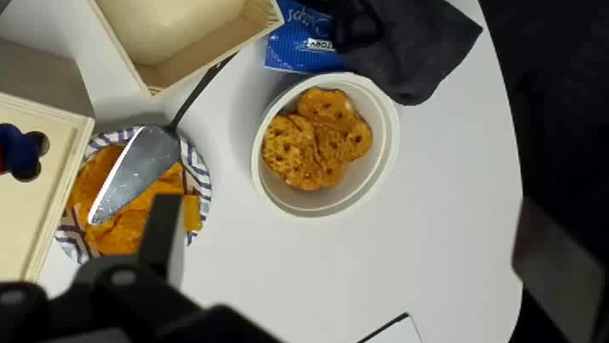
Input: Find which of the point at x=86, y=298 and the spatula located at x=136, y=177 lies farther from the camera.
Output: The spatula located at x=136, y=177
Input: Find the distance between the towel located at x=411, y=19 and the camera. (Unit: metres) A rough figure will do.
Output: 0.55 m
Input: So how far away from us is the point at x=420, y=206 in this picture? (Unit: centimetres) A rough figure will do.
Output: 75 cm
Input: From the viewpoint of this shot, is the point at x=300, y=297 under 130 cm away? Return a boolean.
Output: True
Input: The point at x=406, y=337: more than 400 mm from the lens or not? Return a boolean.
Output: True
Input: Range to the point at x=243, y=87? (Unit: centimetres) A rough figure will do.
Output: 59 cm
